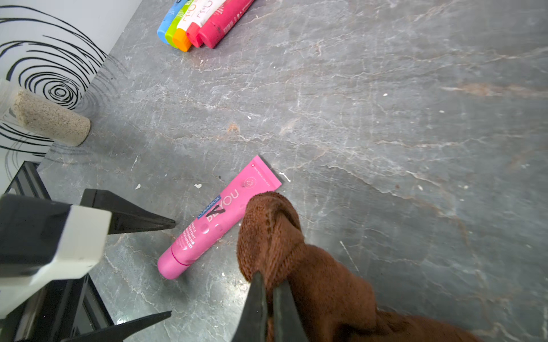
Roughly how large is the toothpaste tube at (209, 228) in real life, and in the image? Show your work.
Real span ≈ 15.2 cm
Endpoints: (163, 275), (269, 169)
Apparent span = sqrt((269 - 163)^2 + (275 - 169)^2) = 150 px
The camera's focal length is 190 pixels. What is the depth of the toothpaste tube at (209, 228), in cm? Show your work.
Depth = focal length * real span / apparent span = 190 * 15.2 / 150 = 19.3 cm
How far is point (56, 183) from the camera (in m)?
0.399
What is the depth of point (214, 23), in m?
0.293
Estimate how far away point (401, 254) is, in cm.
14.8
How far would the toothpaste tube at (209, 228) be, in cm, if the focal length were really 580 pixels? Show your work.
Depth = focal length * real span / apparent span = 580 * 15.2 / 150 = 58.8 cm
